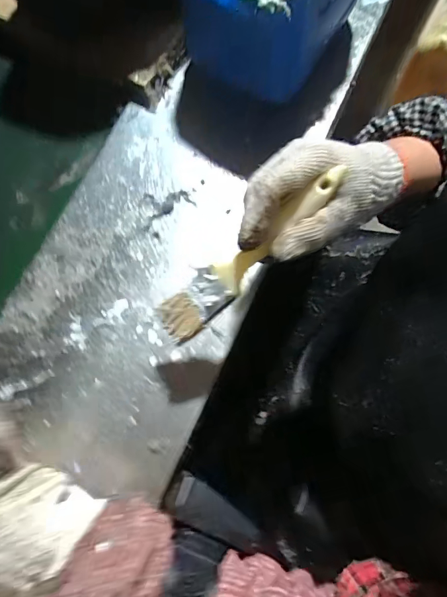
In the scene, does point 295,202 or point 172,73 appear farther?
point 172,73

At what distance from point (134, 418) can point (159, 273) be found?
0.454 feet

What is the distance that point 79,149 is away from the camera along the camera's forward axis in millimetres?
469

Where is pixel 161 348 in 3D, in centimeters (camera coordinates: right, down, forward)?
(-5.8, 4.7, 38.6)

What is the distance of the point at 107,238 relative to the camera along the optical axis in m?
0.421

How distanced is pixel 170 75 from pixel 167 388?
351 millimetres

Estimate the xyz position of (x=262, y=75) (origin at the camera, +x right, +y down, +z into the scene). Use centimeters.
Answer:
(3.9, -22.7, 41.8)

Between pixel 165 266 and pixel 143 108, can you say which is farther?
pixel 143 108

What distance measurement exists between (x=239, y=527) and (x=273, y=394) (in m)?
0.317

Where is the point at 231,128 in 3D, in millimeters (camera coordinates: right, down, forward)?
(9, -207, 502)

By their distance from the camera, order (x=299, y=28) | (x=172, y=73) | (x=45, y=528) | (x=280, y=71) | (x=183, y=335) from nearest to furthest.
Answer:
(x=45, y=528) → (x=183, y=335) → (x=299, y=28) → (x=280, y=71) → (x=172, y=73)

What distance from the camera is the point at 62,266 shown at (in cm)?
41.2

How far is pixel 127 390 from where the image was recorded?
0.379 m

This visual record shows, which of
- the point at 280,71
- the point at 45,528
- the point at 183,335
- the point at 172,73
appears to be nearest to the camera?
the point at 45,528

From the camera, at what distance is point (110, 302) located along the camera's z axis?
40.3cm

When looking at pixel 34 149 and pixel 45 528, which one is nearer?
pixel 45 528

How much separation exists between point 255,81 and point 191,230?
175mm

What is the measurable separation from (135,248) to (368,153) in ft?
0.762

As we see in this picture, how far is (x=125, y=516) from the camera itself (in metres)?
0.273

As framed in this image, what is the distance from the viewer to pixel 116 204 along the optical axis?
432 millimetres

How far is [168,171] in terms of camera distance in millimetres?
435

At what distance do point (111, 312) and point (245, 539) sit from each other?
228 millimetres

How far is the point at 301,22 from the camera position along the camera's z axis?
36.0cm
